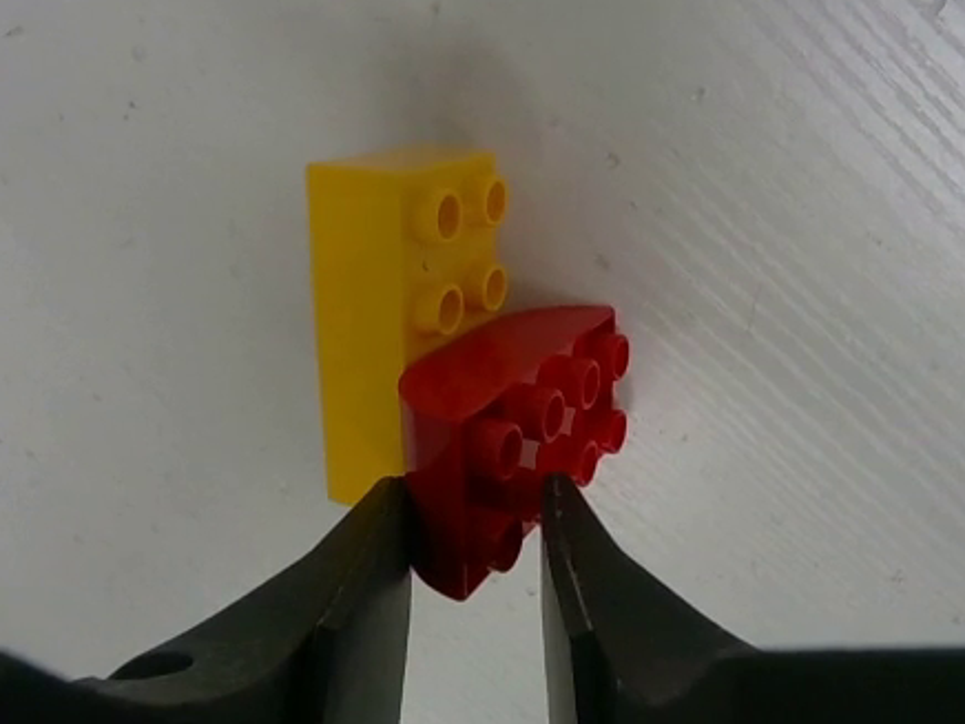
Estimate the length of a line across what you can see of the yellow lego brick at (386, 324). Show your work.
Physical size: about 3.2 cm
Edge pixels: (318, 329), (488, 319)
Apparent size = sqrt((488 - 318)^2 + (329 - 319)^2) = 170 px
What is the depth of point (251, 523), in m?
0.216
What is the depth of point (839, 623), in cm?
19.4
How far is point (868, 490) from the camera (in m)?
0.181
